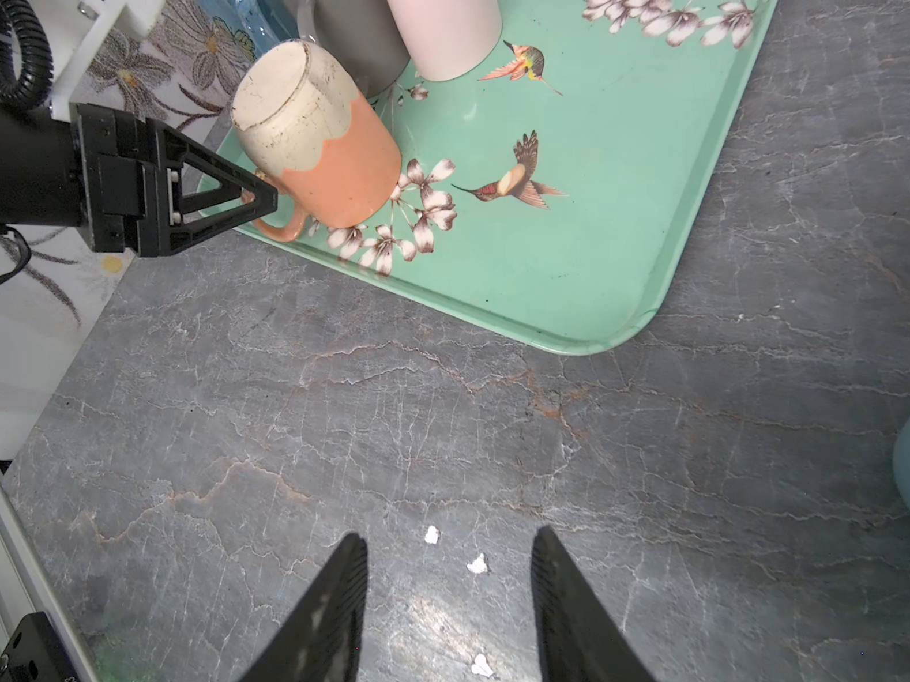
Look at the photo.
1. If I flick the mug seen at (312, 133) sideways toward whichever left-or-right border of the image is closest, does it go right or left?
Left
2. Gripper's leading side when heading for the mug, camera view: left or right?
Left
